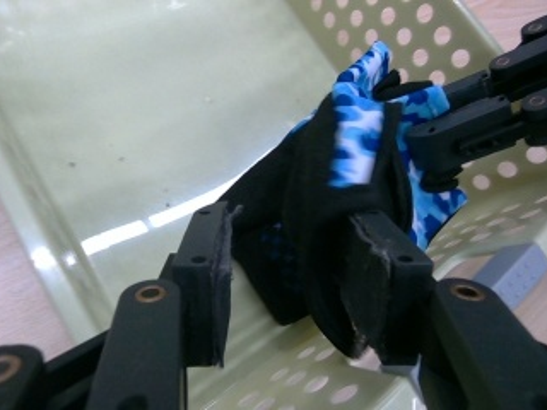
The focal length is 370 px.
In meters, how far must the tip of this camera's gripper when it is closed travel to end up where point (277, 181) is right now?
0.044

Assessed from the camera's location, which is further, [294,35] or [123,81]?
[294,35]

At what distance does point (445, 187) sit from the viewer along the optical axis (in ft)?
0.560

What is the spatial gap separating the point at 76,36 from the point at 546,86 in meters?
0.225

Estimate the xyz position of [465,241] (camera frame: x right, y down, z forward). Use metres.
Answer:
(0.088, 0.017, 0.173)

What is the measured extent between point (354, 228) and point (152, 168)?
12.6cm

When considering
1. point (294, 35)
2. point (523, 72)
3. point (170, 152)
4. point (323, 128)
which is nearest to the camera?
point (323, 128)

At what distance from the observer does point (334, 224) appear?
0.109m

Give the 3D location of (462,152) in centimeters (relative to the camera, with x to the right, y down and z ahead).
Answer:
(7.8, -2.2, 15.6)

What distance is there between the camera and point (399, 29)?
0.697ft

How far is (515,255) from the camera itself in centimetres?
13.6

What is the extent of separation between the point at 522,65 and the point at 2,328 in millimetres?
233

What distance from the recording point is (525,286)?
128mm

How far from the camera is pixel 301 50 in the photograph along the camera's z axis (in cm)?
25.0

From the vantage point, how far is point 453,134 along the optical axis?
0.494ft

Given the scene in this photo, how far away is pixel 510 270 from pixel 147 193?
0.152 metres

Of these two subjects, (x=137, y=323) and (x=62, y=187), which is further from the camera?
(x=62, y=187)

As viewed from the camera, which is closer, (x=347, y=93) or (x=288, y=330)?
(x=347, y=93)

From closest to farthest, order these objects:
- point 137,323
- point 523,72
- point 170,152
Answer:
point 137,323, point 523,72, point 170,152

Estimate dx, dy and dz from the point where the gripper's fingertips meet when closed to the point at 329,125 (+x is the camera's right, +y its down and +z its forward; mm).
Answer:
(15, -36, 18)

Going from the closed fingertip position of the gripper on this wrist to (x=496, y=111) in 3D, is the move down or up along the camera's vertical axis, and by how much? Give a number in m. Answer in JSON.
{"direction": "up", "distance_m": 0.043}

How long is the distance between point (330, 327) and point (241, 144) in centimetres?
11.5

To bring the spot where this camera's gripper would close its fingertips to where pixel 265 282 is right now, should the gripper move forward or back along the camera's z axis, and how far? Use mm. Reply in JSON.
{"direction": "forward", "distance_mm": 62}

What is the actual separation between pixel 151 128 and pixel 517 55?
0.169 meters

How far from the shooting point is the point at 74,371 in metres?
0.062

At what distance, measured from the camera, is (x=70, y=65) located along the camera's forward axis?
0.187 m

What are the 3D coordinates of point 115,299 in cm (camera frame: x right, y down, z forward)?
(-6.8, 4.1, 15.7)
